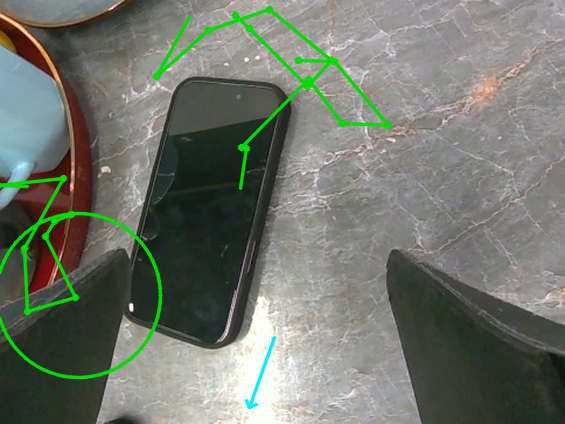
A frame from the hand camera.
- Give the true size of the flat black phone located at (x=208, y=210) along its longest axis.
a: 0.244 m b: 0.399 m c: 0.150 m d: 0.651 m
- c: 0.150 m
